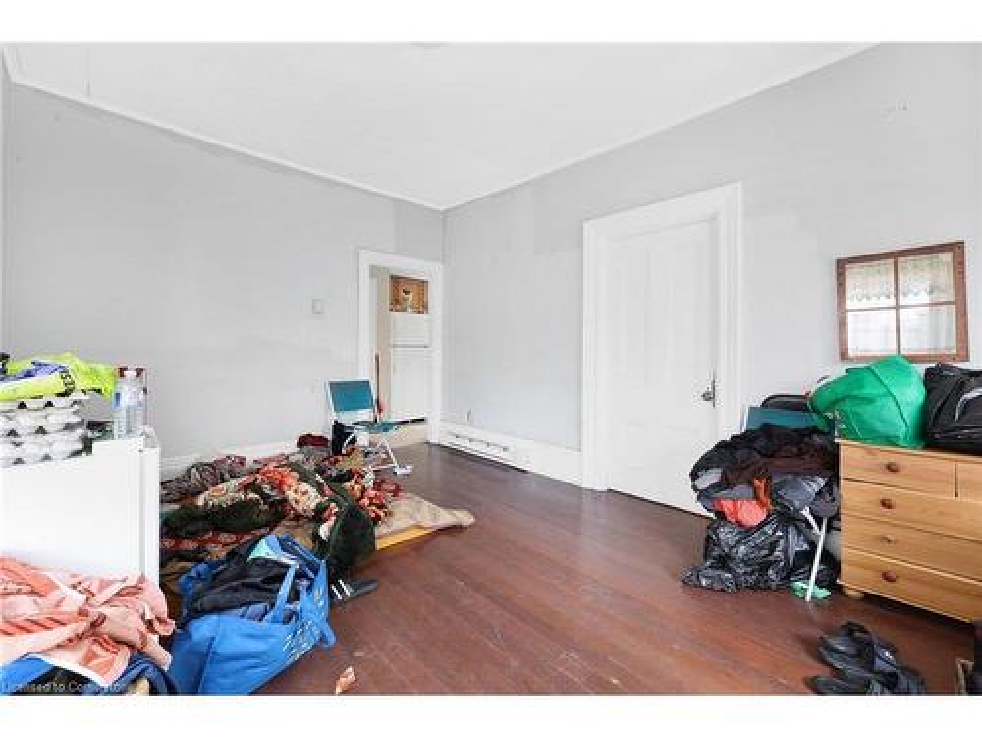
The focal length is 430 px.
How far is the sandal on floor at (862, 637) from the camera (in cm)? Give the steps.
Edge pixels: (820, 636), (896, 655)
Actual size ≈ 28.4 cm
Apparent size = √((896 − 820)² + (655 − 636)²) = 78 px
Distance from the camera = focal length × actual size ÷ apparent size = 430 × 28.4 ÷ 78 = 156.6 cm
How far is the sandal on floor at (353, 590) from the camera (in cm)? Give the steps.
Edge pixels: (329, 587), (377, 587)
Actual size ≈ 21.2 cm
Apparent size = 377 − 329 = 48 px
Distance from the camera = focal length × actual size ÷ apparent size = 430 × 21.2 ÷ 48 = 189.9 cm
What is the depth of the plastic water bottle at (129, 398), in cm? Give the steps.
Edge pixels: (130, 366), (129, 438)
Actual size ≈ 25.6 cm
Apparent size = √((130 − 129)² + (438 − 366)²) = 72 px
Distance from the camera = focal length × actual size ÷ apparent size = 430 × 25.6 ÷ 72 = 152.9 cm
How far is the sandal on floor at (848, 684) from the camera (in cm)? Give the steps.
Edge pixels: (807, 684), (884, 684)
Actual size ≈ 24.5 cm
Apparent size = 884 − 807 = 77 px
Distance from the camera = focal length × actual size ÷ apparent size = 430 × 24.5 ÷ 77 = 136.8 cm
